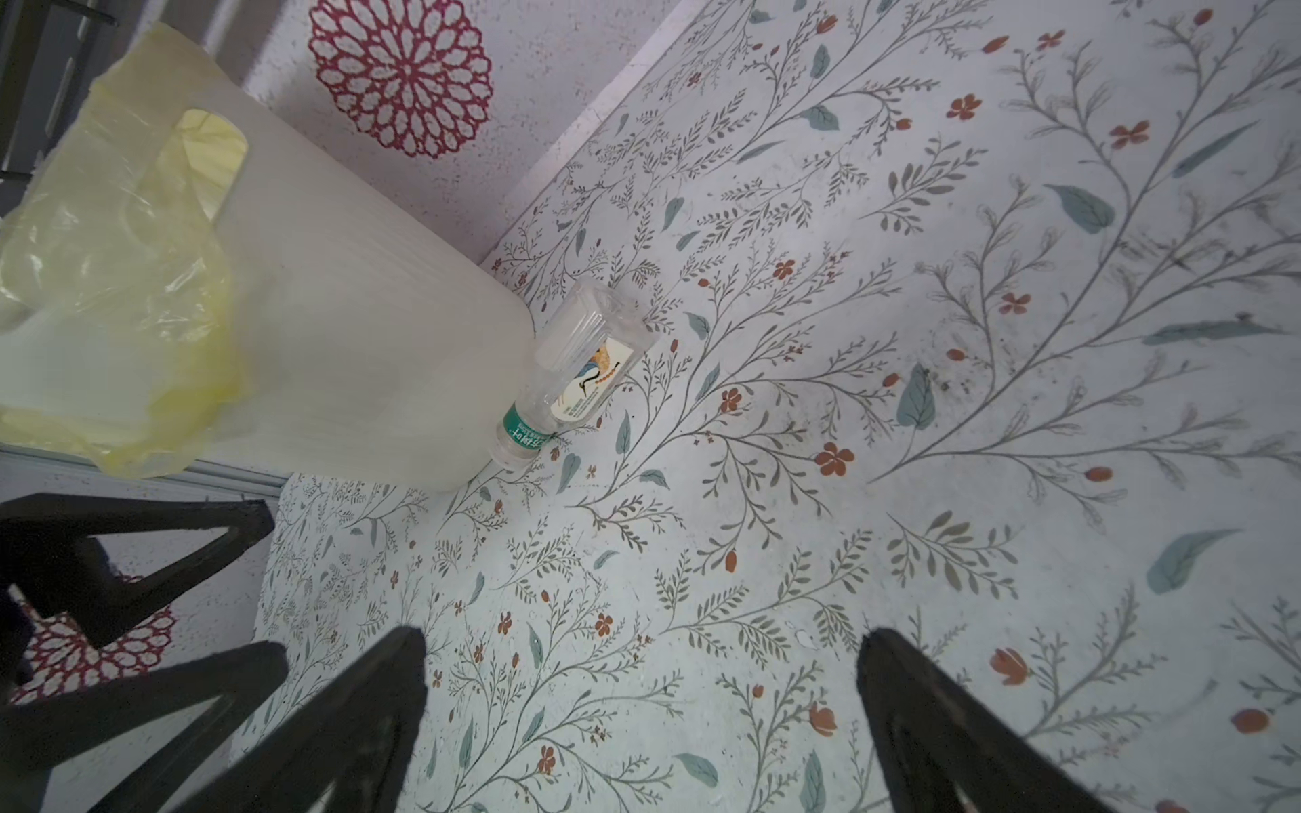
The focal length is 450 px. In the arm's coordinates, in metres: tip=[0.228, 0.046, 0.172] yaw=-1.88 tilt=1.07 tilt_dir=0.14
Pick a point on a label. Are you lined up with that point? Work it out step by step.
Label: pixel (580, 396)
Spot straight below the gripper: (863, 635)
Error right in the image ≈ -0.163 m
Error up in the image ≈ 0.152 m
Image right, in the arm's axes = (cos(yaw), sin(yaw)) = (cos(-1.88), sin(-1.88)) = (-0.304, -0.953)
Image up, in the arm's axes = (-sin(yaw), cos(yaw)) = (0.953, -0.304)
Move = error right × image right + error up × image up = -0.163 × (-0.304, -0.953) + 0.152 × (0.953, -0.304) = (0.194, 0.109) m
Goal = tip + move = (0.228, 0.046) + (0.194, 0.109) = (0.422, 0.155) m
Length of the move = √(0.194² + 0.109²) = 0.223 m
Lined up (within 0.02 m)? 0.223 ≥ 0.02, so no
